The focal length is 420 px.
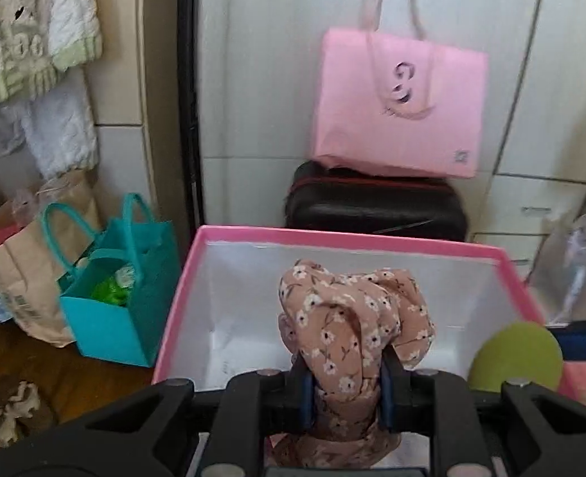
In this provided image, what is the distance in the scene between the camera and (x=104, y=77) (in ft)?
2.907

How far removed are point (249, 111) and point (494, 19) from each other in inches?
21.76

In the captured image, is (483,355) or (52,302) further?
(52,302)

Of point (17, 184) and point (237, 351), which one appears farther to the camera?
point (17, 184)

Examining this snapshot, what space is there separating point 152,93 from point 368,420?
1015mm

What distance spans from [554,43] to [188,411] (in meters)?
1.004

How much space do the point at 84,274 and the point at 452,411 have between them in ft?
2.863

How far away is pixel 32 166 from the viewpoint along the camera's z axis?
99.1 centimetres

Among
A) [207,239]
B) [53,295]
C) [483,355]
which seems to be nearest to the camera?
[483,355]

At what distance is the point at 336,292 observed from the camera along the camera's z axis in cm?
12.4

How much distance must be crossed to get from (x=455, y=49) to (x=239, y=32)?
0.416 meters

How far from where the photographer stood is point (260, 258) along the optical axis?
10.42 inches

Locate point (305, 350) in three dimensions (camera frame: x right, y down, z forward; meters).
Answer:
(0.003, 0.032, 0.118)

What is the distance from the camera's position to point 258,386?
3.82 inches

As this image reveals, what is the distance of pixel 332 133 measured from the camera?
73.8 centimetres

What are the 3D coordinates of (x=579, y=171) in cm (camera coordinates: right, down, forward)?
(76.7, -19.2, 93.5)

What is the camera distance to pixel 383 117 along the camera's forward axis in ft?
2.400

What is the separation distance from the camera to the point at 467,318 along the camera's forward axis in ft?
0.955

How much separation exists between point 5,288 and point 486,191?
1170 mm

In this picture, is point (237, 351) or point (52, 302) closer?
point (237, 351)

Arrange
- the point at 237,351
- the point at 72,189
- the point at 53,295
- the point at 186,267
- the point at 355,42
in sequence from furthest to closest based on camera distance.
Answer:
the point at 72,189 > the point at 53,295 > the point at 355,42 > the point at 237,351 > the point at 186,267

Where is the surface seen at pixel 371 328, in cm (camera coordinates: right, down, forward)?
(2.2, 2.6, 11.8)

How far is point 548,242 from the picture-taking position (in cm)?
104.7
